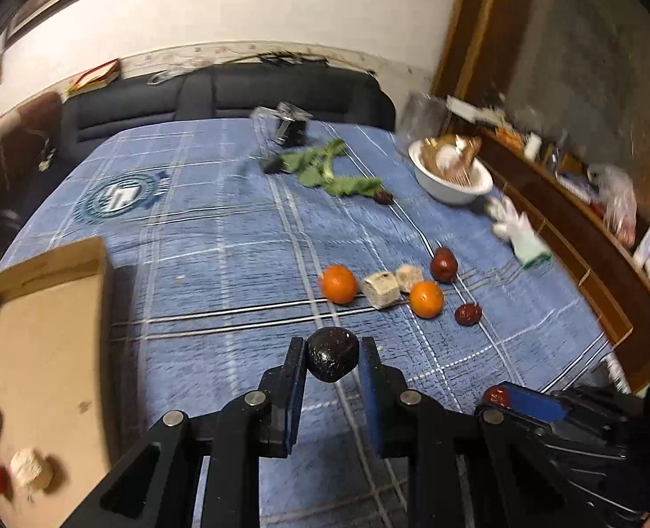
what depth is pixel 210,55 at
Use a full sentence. The distance between the lens and pixel 210,55 is 102.3 cm.
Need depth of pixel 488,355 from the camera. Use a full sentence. Pixel 488,355 appears at a camera distance of 21.1 cm.
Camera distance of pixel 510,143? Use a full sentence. Relative to the camera, pixel 510,143 sits at a depth of 69.0 cm.
